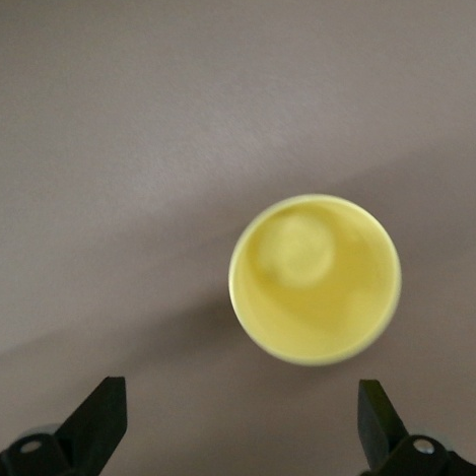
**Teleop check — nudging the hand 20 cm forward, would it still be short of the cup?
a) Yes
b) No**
b

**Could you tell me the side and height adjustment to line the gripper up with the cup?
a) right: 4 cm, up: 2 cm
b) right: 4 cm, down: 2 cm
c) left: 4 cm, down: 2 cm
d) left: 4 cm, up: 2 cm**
a

